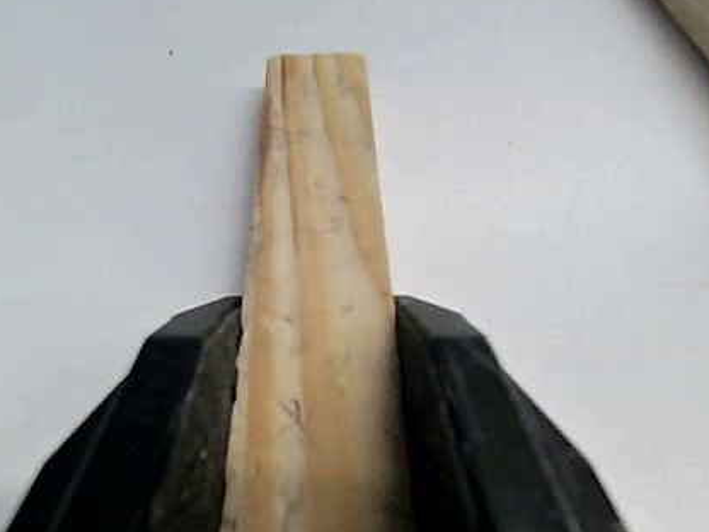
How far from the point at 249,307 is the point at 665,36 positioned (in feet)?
0.528

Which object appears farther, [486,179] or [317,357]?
[486,179]

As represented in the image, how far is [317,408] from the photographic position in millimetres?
83

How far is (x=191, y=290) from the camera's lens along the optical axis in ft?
0.374

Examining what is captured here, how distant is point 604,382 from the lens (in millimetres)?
107

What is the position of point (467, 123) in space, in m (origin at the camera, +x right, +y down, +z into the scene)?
(0.031, -0.039, 0.144)

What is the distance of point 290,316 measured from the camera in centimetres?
9.3

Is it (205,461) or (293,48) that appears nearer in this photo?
(205,461)

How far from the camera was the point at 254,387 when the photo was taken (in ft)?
0.278

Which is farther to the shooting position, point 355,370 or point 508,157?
point 508,157

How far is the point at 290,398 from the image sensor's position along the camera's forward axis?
8.4cm

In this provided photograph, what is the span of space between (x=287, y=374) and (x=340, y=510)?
0.023 meters

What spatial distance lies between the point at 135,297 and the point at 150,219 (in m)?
0.021

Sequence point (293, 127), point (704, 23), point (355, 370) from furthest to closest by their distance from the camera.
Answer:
point (704, 23)
point (293, 127)
point (355, 370)

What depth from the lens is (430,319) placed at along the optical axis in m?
0.085

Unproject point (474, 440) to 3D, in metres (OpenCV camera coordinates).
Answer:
(0.014, 0.020, 0.062)

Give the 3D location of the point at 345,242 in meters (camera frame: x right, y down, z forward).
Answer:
(-0.002, -0.005, 0.103)

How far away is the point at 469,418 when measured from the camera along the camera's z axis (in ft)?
0.211

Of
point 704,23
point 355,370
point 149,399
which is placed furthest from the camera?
point 704,23

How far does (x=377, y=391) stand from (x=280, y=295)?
0.025 meters

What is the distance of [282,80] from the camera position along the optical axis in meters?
0.126

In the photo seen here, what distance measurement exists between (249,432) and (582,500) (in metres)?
0.046

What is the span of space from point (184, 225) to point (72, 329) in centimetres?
3.4
